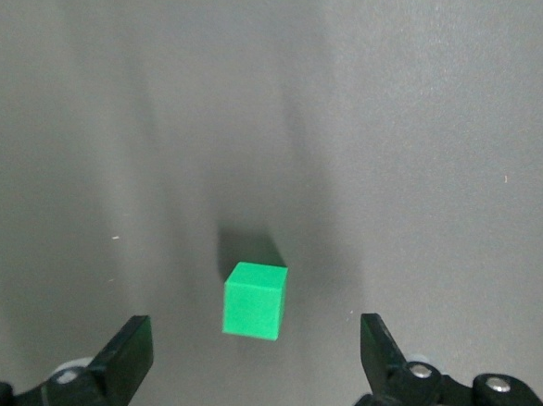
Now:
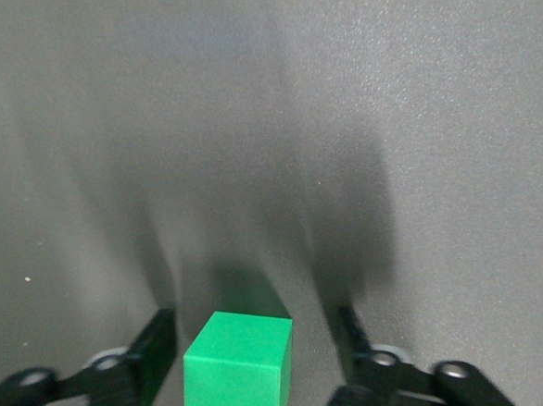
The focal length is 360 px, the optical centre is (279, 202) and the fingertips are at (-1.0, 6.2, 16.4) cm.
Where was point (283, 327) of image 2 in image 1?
[282, 271]
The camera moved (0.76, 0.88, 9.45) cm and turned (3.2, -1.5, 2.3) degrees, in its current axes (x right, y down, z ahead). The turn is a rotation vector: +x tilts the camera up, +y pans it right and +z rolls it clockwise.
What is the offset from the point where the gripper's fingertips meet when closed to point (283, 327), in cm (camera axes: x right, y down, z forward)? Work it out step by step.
Same point in image 1: (282, 271)
Lens distortion: small
Without the rotation = (282, 271) rotated by (-3.2, 1.5, -2.3) degrees = (295, 292)
Shift in y = 292 - 327 = -35 px
Pixels from centre = 292 - 202 = 90 px
Depth = (focal length · move down - pixels from centre · move ahead) / shift = (360 · 0.88 - 90 · 9.45) / (-35) = (316.8 - 850.5) / (-35) = -533.7 / (-35) = 15.2 cm
Right of the camera = (x - centre x) · depth / focal length = (283 - 279) · 15.2 / 360 = 0.2 cm
Down from the camera = (y - centre y) · depth / focal length = (327 - 202) · 15.2 / 360 = 5.3 cm
From the fingertips = (right, down, depth) - fingertips = (0.2, 5.3, 15.2) - (-1.0, 6.2, 16.4) = (1.2, -0.9, -1.2) cm
Would closing now pinch that exact spot? yes
